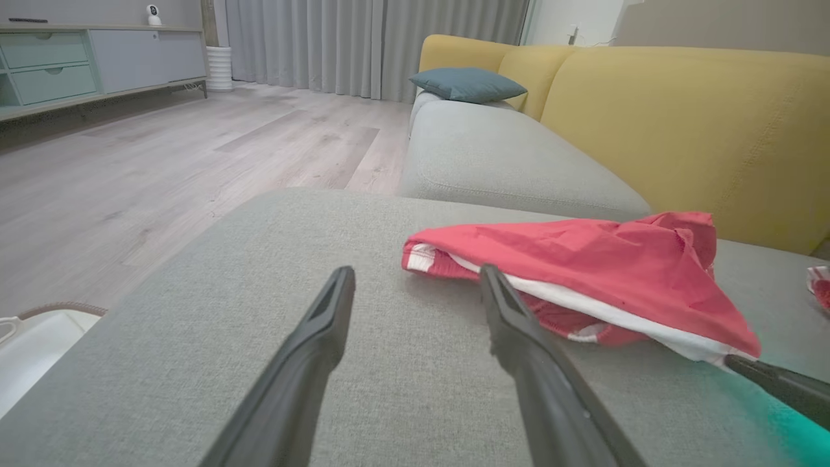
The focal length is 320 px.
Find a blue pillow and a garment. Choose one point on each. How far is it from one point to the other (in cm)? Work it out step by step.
Blue pillow: pixel (467, 85), depth ≈ 159.3 cm
Garment: pixel (583, 259), depth ≈ 28.7 cm
Difference in the image plane ≈ 84.0 cm
Depth difference = 159.3 - 28.7 = 130.6 cm
Straight-line distance = √(difference in the image plane² + depth difference²) = √(84.0² + 130.6²) = 155.3 cm
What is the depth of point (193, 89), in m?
2.749
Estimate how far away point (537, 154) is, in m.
0.807
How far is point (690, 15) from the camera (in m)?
1.087
